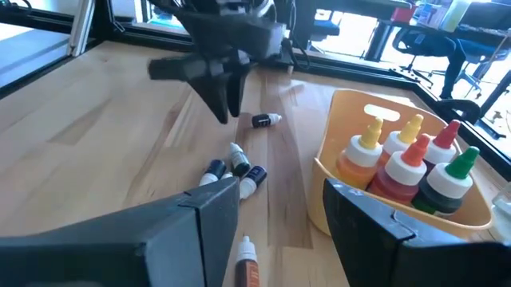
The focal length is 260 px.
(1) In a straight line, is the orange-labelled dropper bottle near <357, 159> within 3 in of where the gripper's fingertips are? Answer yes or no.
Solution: No.
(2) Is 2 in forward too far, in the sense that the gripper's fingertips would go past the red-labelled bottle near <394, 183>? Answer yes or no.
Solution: No.
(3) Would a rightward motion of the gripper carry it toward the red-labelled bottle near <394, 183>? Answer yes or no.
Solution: Yes.
